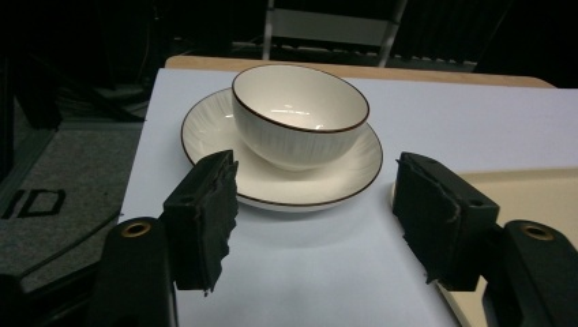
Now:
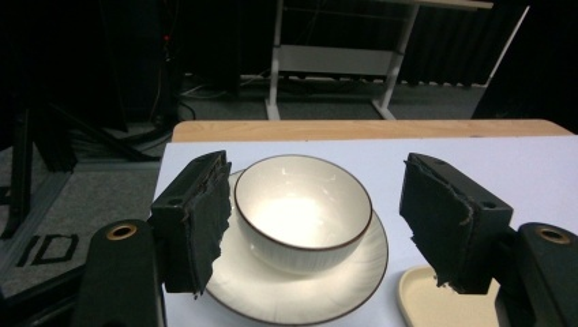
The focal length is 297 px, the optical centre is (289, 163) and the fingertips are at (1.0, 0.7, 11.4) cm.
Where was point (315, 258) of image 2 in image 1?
[313, 142]
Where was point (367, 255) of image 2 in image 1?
[360, 163]
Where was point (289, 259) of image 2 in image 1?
[287, 143]
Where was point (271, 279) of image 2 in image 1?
[268, 179]
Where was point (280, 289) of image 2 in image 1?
[276, 187]
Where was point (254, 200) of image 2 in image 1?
[252, 94]
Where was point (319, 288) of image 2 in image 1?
[314, 188]
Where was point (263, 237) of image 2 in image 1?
[261, 118]
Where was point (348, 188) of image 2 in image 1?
[346, 97]
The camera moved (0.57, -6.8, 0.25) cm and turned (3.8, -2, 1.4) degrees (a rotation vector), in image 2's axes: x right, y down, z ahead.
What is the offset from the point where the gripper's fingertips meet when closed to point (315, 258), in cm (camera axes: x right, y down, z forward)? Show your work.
Same point in image 1: (313, 142)
Lens distortion: small
Corrected for the turn = (313, 142) rotated by (-3.8, 2, -1.4) degrees = (323, 161)
Disparity in y = 161 - 258 = -97 px
Pixels from centre = 161 - 163 = -2 px
Depth = (focal length * move down - pixels from centre * move ahead) / disparity = (297 * (-6.8) - (-2) * 0.25) / (-97) = (-2019.6 - (-0.5)) / (-97) = -2019.1 / (-97) = 20.8 cm
Right of the camera = (x - centre x) * depth / focal length = (315 - 289) * 20.8 / 297 = 1.8 cm
Down from the camera = (y - centre y) * depth / focal length = (258 - 163) * 20.8 / 297 = 6.7 cm
Offset = (right, down, depth) - fingertips = (1.8, 6.7, 20.8) - (1.0, 0.7, 11.4) = (0.8, 6.0, 9.4) cm
If I closed now, would that point be between the fingertips? no
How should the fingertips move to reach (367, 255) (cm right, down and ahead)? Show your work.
Same point in image 1: (360, 163)
Lens distortion: small
Corrected for the turn = (360, 163) rotated by (-3.8, 2, -1.4) degrees = (371, 181)
Disparity in y = 181 - 255 = -74 px
Pixels from centre = 181 - 163 = 18 px
Depth = (focal length * move down - pixels from centre * move ahead) / disparity = (297 * (-6.8) - 18 * 0.25) / (-74) = (-2019.6 - 4.5) / (-74) = -2024.1 / (-74) = 27.4 cm
Right of the camera = (x - centre x) * depth / focal length = (367 - 289) * 27.4 / 297 = 7.2 cm
Down from the camera = (y - centre y) * depth / focal length = (255 - 163) * 27.4 / 297 = 8.5 cm
Offset = (right, down, depth) - fingertips = (7.2, 8.5, 27.4) - (1.0, 0.7, 11.4) = (6.2, 7.8, 16.0) cm
If I closed now, would that point be between the fingertips? no
